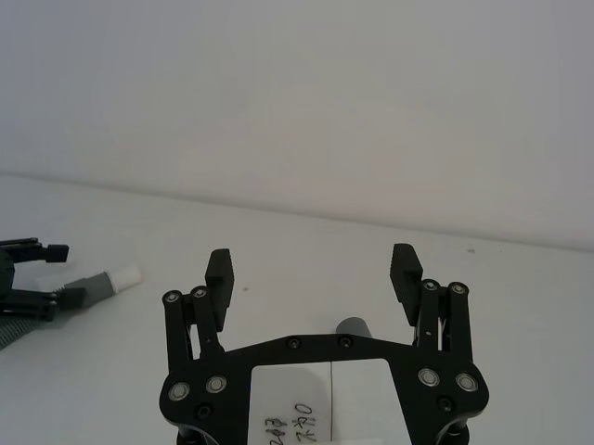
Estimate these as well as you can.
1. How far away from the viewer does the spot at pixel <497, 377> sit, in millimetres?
approximately 294 millimeters
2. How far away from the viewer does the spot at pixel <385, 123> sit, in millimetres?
approximately 401 millimeters
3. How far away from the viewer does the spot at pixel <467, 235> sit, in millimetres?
approximately 457 millimeters
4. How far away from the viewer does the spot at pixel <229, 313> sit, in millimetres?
approximately 335 millimeters
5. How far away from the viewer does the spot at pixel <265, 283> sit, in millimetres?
approximately 372 millimeters
